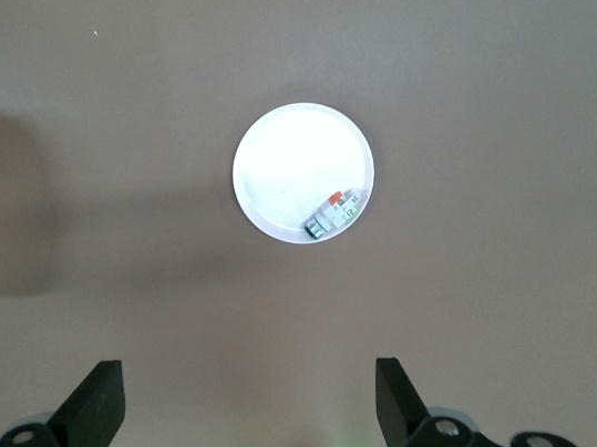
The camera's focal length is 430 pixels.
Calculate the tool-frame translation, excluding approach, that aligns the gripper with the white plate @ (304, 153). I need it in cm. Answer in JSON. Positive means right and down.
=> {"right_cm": 4.9, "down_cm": -8.8}
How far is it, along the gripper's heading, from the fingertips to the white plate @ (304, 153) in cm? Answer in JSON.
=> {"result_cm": 41.8}
